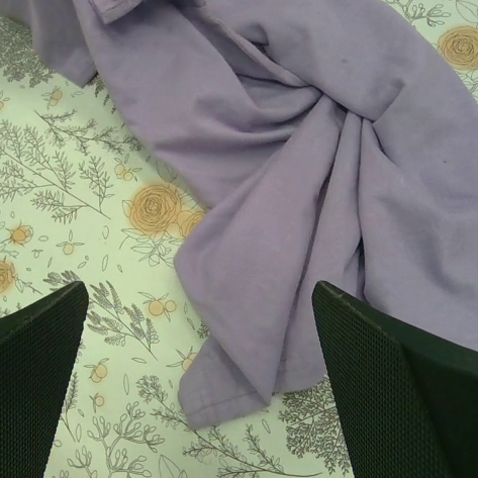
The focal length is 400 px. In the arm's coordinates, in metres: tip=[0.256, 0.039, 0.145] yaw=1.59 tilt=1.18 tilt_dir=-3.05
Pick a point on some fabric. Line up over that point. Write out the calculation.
Fabric: pixel (321, 129)
Going straight down, the gripper lands at: (233, 320)
Error right in the picture ≈ 0.066 m
Error up in the picture ≈ 0.130 m
Picture right, in the arm's axes = (cos(yaw), sin(yaw)) = (cos(1.59), sin(1.59)) = (-0.019, 1.000)
Picture up, in the arm's axes = (-sin(yaw), cos(yaw)) = (-1.000, -0.019)
Move = error right × picture right + error up × picture up = 0.066 × (-0.019, 1.000) + 0.130 × (-1.000, -0.019) = (-0.131, 0.064) m
Target = tip + move = (0.256, 0.039) + (-0.131, 0.064) = (0.125, 0.103) m
Distance to move = √((-0.131)² + 0.064²) = 0.146 m
Lined up to begin with (within 0.02 m)? 0.146 ≥ 0.02, so no
